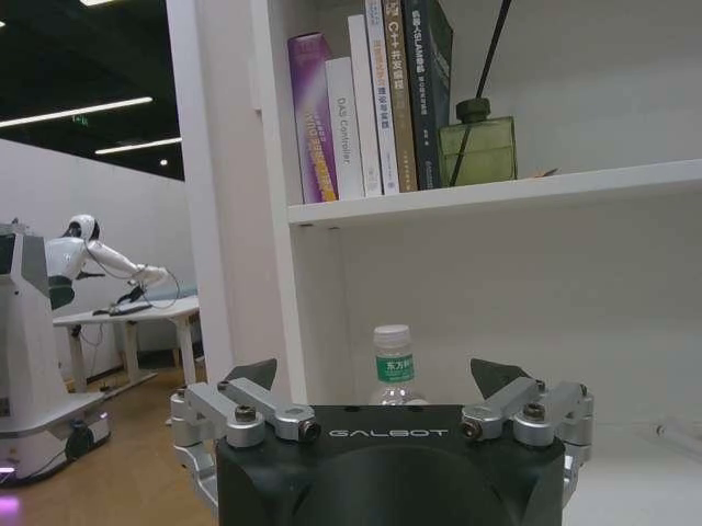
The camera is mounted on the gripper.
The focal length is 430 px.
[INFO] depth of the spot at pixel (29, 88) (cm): 571
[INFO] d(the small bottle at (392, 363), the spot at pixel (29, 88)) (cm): 725
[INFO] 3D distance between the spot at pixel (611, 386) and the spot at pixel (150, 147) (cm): 696
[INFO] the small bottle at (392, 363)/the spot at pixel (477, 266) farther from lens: spot at pixel (477, 266)
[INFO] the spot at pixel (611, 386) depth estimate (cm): 63
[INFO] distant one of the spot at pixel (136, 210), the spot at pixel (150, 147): spot at pixel (150, 147)
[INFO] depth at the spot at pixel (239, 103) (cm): 72
